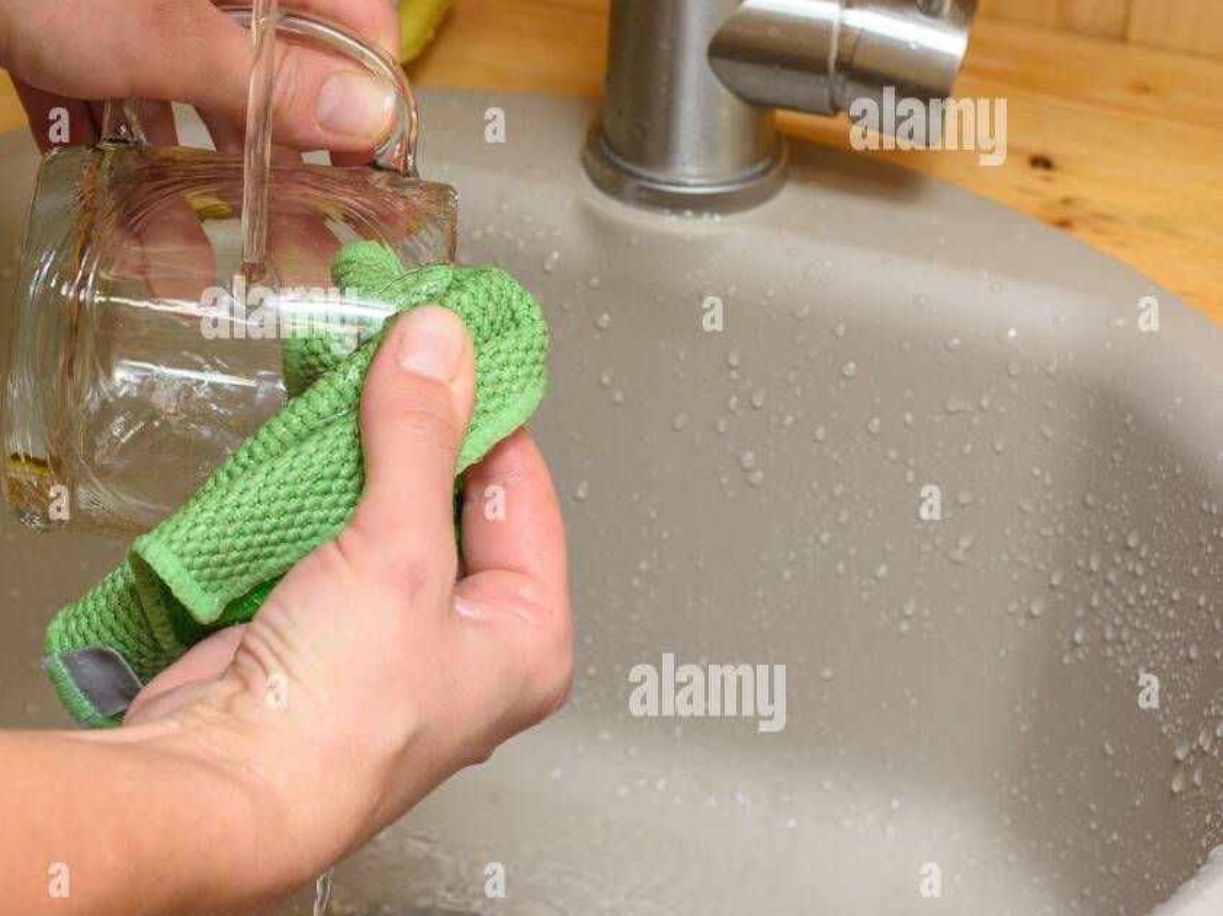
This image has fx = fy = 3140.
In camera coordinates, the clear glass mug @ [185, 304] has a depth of 66.9 cm.
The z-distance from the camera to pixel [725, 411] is 83.3 cm.
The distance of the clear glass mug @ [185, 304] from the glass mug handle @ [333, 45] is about 9.4 cm.
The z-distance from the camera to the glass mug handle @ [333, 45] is 73.2 cm.
